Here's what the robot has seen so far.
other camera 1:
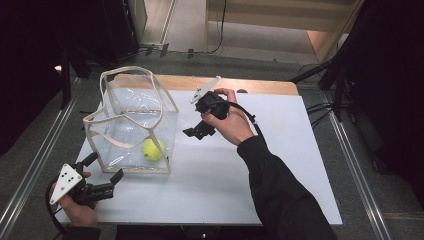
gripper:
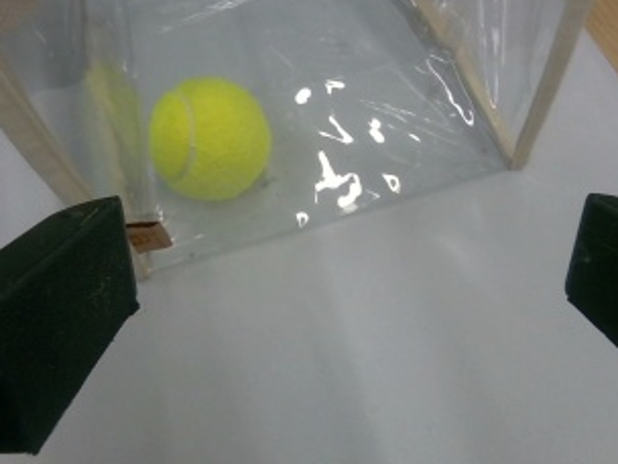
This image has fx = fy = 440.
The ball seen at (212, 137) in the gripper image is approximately 6.4 cm in width.
